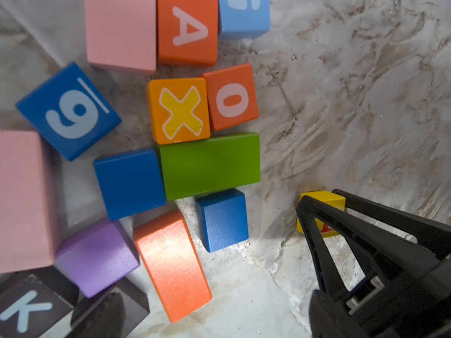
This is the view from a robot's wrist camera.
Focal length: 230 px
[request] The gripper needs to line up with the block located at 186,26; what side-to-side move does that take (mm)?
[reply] left by 15 millimetres
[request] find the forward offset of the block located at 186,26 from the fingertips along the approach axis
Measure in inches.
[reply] about 2.6 inches
